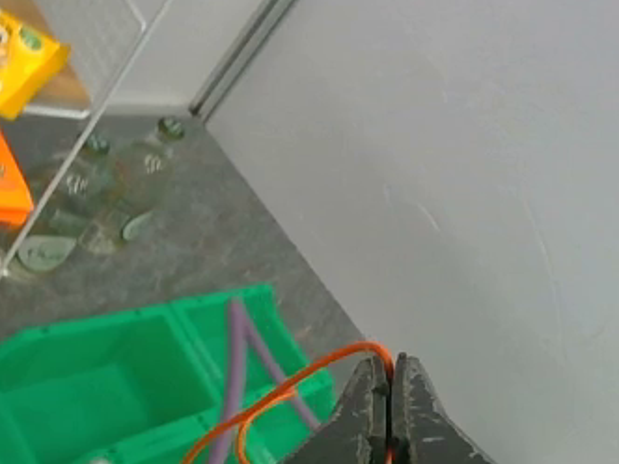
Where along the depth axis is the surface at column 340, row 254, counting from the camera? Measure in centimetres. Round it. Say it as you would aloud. One hundred four centimetres.
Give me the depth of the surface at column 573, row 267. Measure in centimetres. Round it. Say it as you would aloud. Eighty-five centimetres.
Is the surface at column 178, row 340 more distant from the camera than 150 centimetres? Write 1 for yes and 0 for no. 0
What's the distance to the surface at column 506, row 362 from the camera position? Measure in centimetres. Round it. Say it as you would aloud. Ninety-two centimetres.
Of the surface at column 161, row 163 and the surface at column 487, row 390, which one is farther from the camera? The surface at column 487, row 390.
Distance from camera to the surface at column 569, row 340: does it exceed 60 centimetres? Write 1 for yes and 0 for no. 1
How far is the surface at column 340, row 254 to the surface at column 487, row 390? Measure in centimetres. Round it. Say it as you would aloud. Twenty-eight centimetres.
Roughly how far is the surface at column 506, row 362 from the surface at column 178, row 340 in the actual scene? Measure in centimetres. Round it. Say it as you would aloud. Forty-five centimetres.
